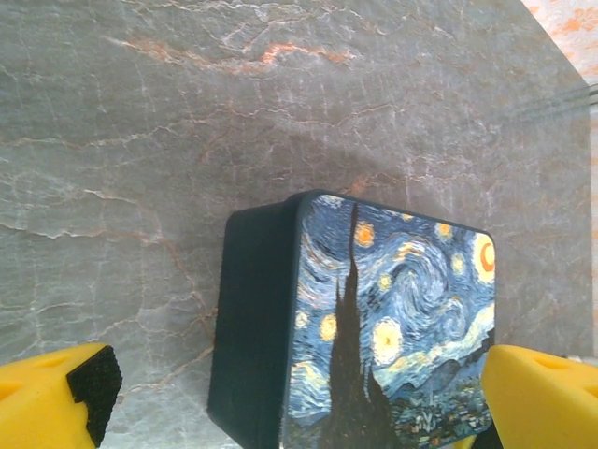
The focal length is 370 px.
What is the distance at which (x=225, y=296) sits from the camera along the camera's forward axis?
202 mm

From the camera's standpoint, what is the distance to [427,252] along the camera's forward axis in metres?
0.206

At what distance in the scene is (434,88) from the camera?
359mm

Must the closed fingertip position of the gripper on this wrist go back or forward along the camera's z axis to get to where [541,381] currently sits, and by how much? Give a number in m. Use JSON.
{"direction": "back", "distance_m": 0.021}

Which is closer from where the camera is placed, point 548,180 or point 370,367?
point 370,367

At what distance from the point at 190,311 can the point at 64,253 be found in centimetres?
6.8

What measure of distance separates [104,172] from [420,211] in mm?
257

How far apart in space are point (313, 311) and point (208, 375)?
0.087 meters

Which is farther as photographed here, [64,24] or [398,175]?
[398,175]

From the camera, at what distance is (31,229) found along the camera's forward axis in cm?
16.0

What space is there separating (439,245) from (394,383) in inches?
3.20

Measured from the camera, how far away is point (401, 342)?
18.9 centimetres

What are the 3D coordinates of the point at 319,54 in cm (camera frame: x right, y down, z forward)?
(1.8, -12.6, 26.9)

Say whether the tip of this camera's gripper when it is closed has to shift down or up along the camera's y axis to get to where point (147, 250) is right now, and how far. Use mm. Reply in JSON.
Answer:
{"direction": "up", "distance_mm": 22}

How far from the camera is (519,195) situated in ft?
1.502

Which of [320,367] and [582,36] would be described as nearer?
[320,367]

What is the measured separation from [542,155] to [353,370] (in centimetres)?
49.6

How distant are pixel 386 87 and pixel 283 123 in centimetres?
12.0

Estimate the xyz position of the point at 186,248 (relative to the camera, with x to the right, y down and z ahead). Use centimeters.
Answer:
(-5.9, 1.3, 20.2)

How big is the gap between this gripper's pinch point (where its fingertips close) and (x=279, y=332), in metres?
0.061

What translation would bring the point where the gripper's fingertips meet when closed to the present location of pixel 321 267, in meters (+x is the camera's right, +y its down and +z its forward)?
(0.011, -0.017, 0.067)

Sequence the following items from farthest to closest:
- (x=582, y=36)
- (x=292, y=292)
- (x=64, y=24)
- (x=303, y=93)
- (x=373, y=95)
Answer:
(x=582, y=36) → (x=373, y=95) → (x=303, y=93) → (x=64, y=24) → (x=292, y=292)

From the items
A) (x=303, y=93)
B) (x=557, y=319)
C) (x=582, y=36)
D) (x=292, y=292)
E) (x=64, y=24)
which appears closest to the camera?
(x=292, y=292)

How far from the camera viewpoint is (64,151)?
0.170 m

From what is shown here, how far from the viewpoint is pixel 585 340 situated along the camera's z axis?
1.851 feet

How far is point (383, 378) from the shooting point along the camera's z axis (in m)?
0.179

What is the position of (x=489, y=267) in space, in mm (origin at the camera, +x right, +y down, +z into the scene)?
(132, 28, 248)
